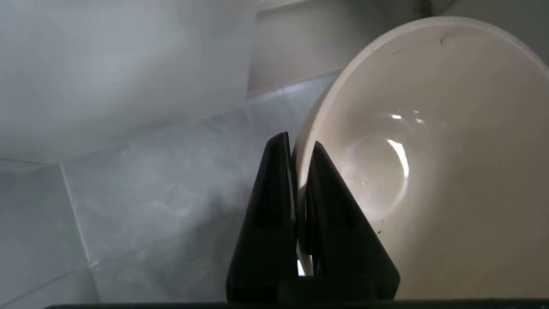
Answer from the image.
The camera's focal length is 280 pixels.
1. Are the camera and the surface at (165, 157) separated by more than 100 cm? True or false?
False
